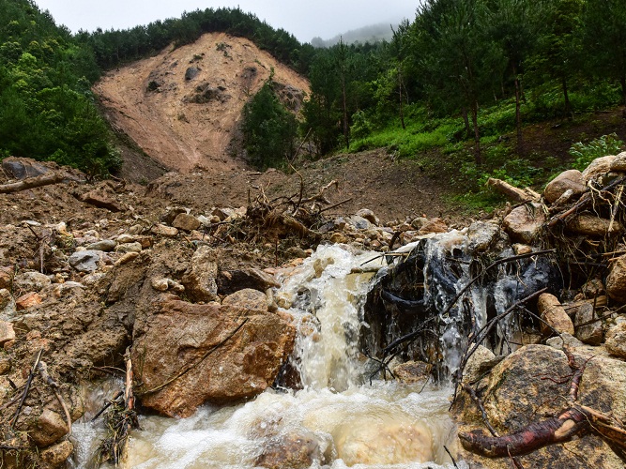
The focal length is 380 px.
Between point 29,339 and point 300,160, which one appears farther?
point 300,160

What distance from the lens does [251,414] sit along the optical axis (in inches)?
146

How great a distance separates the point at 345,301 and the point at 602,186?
332 centimetres

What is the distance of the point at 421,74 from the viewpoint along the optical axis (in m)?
19.9

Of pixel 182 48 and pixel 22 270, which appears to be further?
pixel 182 48

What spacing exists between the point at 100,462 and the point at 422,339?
3.40 m

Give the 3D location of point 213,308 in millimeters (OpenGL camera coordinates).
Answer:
(-1107, -821, -4201)

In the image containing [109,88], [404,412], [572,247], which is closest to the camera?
[404,412]

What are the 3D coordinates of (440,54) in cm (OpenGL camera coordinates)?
(487, 685, -1433)

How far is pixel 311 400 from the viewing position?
4056 millimetres

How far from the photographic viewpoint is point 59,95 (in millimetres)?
19485

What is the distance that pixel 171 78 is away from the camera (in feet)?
158

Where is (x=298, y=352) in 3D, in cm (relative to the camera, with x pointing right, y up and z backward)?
(-17, -140, -448)

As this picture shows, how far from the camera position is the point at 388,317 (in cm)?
496

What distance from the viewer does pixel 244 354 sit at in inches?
158

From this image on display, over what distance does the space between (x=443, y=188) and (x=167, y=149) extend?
29916 millimetres

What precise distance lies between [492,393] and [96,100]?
138 feet

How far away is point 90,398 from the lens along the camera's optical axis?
11.8ft

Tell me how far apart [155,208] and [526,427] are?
10.7 metres

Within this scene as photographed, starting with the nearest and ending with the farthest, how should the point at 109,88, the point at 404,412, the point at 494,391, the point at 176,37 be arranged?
the point at 494,391 < the point at 404,412 < the point at 109,88 < the point at 176,37

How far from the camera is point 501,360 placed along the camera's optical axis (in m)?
3.33

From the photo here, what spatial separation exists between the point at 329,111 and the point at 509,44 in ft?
51.1

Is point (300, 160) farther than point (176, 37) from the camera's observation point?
No
